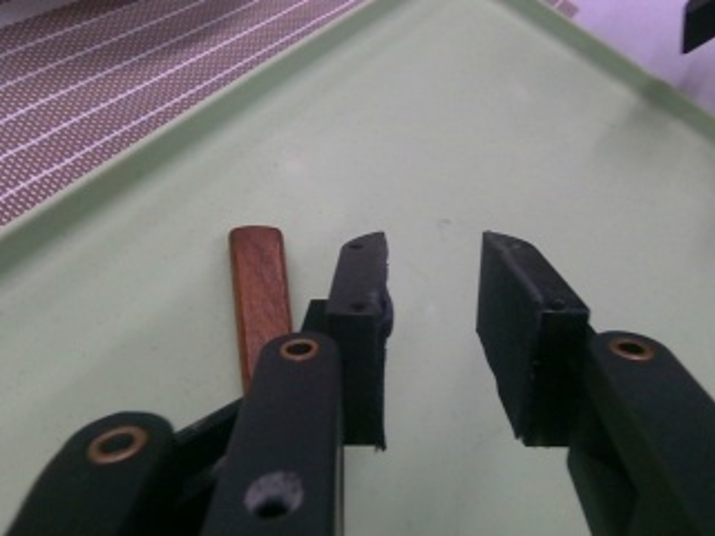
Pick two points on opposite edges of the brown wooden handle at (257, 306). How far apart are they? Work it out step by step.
Real size ≈ 1.5 cm
Edge pixels: (235, 309), (288, 304)
Size in pixels = √((288 − 235)² + (309 − 304)²) = 53 px
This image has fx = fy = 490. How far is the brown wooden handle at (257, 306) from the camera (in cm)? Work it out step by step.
Distance = focal length × real size / size in pixels = 490 × 1.5 / 53 = 13.9 cm
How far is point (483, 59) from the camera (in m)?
0.247
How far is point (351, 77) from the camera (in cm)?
21.1
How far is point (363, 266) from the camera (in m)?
0.092
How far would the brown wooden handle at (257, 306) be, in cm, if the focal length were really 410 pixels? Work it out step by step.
Distance = focal length × real size / size in pixels = 410 × 1.5 / 53 = 11.6 cm
